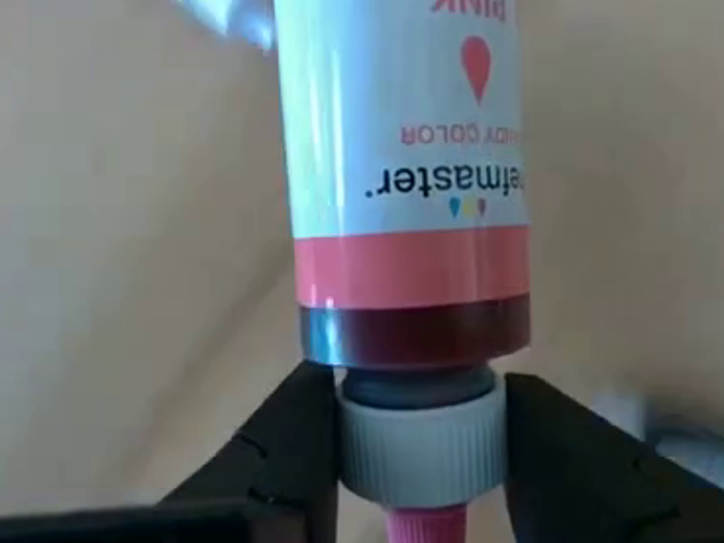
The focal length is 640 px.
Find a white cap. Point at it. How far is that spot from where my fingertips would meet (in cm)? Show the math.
Where the fingertips would meet: at (436, 394), depth ≈ 11.0 cm
White cap: at (422, 453), depth ≈ 8.0 cm
Forward = object depth - fingertip depth = 8.0 - 11.0 = -3.0 cm
Right of the fingertips ≈ -0.4 cm
Down from the fingertips ≈ 0.2 cm
Straight-line distance = sqrt(forward^2 + right^2 + down^2) = sqrt((-3.0)^2 + (-0.4)^2 + 0.2^2) = 3.0 cm
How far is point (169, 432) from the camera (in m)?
0.157
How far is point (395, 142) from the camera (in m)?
0.074
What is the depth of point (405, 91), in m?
0.073
